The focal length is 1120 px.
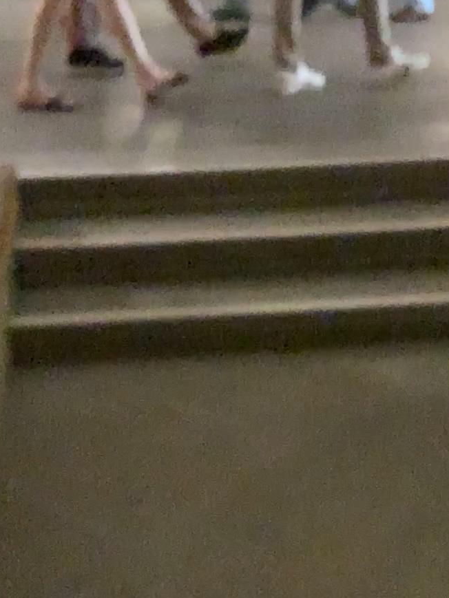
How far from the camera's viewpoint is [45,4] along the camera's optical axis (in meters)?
4.75

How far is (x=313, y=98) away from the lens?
496cm

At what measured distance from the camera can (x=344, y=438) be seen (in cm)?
303

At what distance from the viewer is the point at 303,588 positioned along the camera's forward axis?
7.93 feet

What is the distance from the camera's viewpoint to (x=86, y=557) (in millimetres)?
2554

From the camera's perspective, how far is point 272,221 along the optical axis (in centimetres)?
397

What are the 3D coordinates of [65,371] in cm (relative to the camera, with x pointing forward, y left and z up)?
(345, 48, -22)

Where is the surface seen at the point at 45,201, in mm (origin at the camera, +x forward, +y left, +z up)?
(3932, 615, 334)

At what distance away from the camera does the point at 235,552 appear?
8.37 ft

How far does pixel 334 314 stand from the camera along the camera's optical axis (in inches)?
143

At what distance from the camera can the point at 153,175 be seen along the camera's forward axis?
13.2ft

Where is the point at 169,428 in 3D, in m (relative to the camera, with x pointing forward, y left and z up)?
(3.11, 0.15, -0.36)
